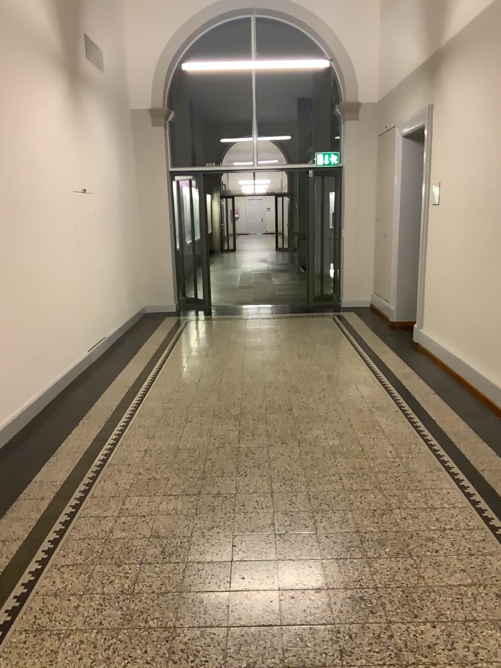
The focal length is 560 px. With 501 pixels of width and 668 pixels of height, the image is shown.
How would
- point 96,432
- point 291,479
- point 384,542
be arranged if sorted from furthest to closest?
point 96,432 > point 291,479 > point 384,542

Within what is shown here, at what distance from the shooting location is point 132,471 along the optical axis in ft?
11.1

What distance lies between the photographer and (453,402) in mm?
4401

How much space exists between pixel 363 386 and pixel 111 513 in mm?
2588

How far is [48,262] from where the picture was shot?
472cm

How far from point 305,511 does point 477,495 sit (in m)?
0.92

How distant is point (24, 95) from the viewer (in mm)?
4228

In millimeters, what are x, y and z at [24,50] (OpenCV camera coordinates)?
(-1712, -2145, 4244)

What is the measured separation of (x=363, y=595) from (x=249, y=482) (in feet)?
3.57

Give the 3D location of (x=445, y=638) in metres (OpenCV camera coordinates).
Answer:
(0.70, 1.09, 2.03)

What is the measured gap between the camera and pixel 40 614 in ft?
7.18

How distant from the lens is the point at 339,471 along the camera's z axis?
3313 mm

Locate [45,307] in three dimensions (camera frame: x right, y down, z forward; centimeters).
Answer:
(-170, -22, 467)

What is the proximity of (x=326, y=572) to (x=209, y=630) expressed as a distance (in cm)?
57

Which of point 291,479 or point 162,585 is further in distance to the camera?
point 291,479

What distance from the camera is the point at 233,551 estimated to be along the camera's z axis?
101 inches

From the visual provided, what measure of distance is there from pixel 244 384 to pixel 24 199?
91.9 inches

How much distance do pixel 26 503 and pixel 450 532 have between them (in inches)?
85.0

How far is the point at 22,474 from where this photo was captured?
3.36 m

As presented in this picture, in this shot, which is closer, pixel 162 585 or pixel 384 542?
pixel 162 585

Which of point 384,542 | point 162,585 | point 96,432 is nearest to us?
point 162,585

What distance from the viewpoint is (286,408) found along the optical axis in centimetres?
440
